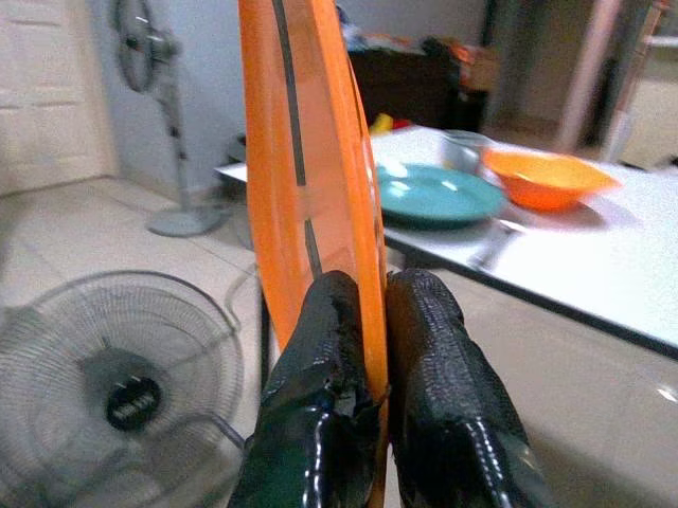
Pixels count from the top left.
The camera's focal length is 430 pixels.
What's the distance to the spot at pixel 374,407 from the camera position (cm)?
Estimated at 6.3 cm.
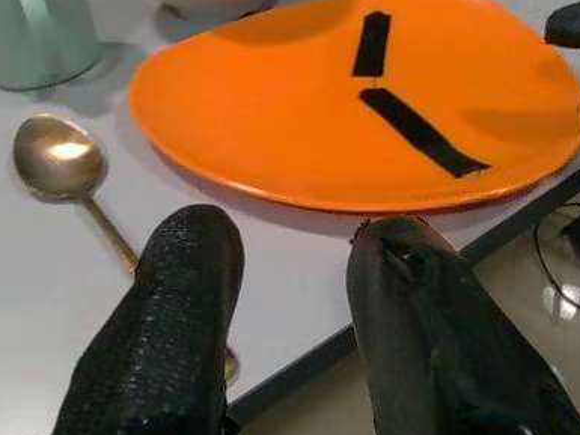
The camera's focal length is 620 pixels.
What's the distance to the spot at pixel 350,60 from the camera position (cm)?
Estimated at 36.6 cm.
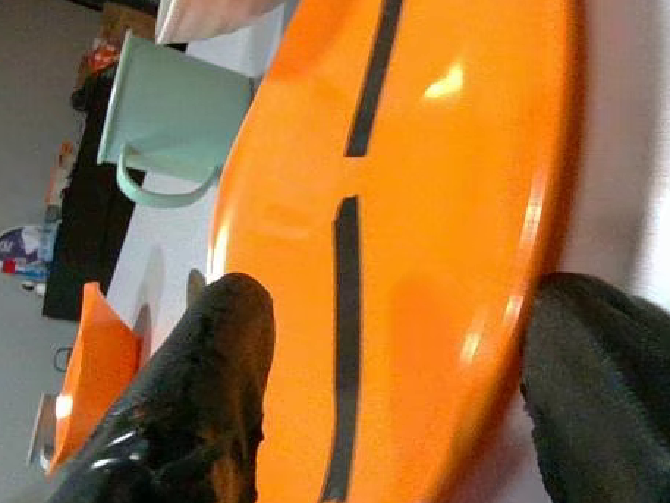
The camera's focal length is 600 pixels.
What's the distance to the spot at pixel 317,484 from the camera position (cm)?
Estimated at 15.9 cm.
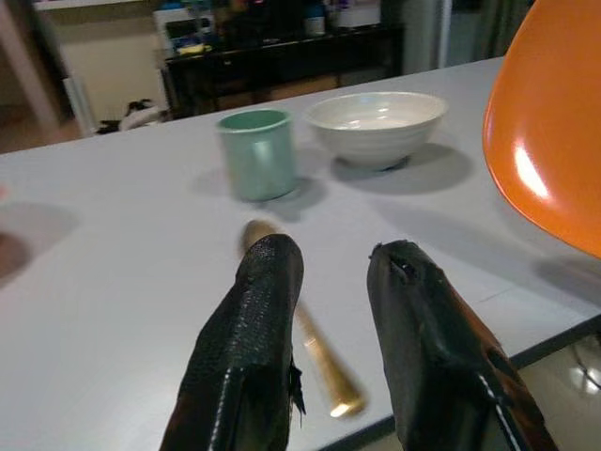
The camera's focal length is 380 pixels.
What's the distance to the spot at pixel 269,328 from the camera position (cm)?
Estimated at 6.4 cm.
